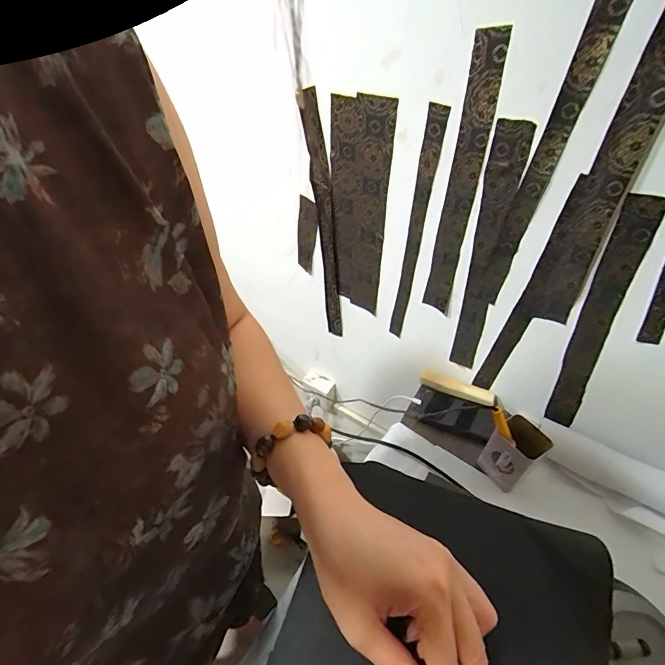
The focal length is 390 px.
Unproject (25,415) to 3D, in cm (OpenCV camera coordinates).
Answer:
(-12.5, 3.4, 15.8)

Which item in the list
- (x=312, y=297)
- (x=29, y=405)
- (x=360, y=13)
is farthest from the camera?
(x=312, y=297)

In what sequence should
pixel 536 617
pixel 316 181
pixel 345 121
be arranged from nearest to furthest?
1. pixel 536 617
2. pixel 345 121
3. pixel 316 181

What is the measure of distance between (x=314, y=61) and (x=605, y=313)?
1.930 ft

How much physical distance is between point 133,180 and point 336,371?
853mm

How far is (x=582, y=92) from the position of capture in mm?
434

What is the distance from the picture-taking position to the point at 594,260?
525 mm

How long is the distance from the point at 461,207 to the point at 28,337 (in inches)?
22.55

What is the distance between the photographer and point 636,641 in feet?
1.47

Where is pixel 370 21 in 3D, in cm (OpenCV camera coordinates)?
(5.2, -42.4, 53.0)

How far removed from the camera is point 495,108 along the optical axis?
490 mm

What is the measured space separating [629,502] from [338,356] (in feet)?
2.05

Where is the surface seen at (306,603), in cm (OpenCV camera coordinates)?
(-1.8, 18.8, 26.9)

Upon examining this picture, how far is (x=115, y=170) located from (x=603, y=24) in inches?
18.81

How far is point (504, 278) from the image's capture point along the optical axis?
626 millimetres

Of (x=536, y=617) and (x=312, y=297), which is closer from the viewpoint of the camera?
(x=536, y=617)

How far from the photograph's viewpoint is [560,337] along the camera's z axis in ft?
2.03

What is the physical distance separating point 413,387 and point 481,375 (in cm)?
16.0

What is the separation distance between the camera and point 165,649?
292mm

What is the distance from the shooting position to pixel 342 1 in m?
0.55

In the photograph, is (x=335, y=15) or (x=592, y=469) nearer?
(x=335, y=15)

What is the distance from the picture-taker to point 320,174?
0.69m

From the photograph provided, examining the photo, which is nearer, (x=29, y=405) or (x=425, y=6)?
(x=29, y=405)
